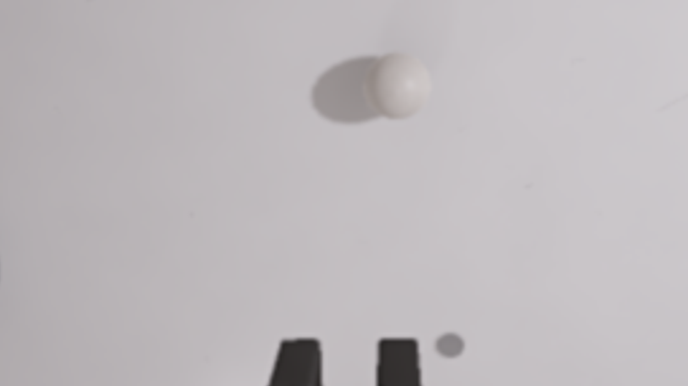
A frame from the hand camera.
Query: What's the depth to the coin at pixel x=450, y=344?
A) 29 centimetres
B) 55 centimetres
Result: B) 55 centimetres
Query: the depth at point x=118, y=212?
A) 85 centimetres
B) 23 centimetres
C) 35 centimetres
D) 54 centimetres
Result: D) 54 centimetres
Query: 100 centimetres — is point x=425, y=328 closer than that to the camera?
A) No
B) Yes
Result: B) Yes
Query: is point x=549, y=34 nearer to camera compared to point x=19, y=364
A) Yes
B) No
Result: A) Yes
Query: What's the camera depth reading for point x=544, y=311?
A) 117 centimetres
B) 254 centimetres
C) 54 centimetres
Result: C) 54 centimetres
Query: So how far is the coin at pixel x=450, y=344 from point x=425, y=328? Roughly is fine.
Result: 2 centimetres
